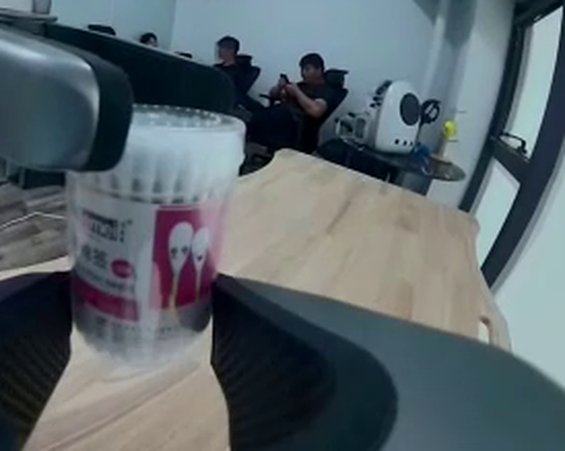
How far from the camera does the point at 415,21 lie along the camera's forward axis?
2.83 m

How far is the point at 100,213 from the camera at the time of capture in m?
0.07

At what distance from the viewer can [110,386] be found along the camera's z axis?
0.33 metres

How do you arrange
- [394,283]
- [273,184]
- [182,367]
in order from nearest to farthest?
1. [182,367]
2. [394,283]
3. [273,184]

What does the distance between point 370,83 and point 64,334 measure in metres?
3.56

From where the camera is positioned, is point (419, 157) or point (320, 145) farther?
point (320, 145)

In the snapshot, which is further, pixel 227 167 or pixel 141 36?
pixel 141 36

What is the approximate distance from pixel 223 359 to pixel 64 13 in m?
3.33

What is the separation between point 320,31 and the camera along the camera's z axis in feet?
10.13

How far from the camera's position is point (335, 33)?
305.8 centimetres

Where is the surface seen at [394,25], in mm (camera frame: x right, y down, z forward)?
(1306, -1886, 2895)

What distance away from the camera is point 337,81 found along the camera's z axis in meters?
2.85

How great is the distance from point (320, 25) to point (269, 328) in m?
3.69

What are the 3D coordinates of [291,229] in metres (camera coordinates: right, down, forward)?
(0.023, 0.010, 0.798)

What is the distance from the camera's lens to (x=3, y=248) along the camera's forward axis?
1175mm

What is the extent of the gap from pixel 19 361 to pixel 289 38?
377.4 centimetres

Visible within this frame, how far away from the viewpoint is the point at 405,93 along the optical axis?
1786 millimetres

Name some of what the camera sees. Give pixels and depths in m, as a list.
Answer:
- cotton swab container (151,229): 0.073 m
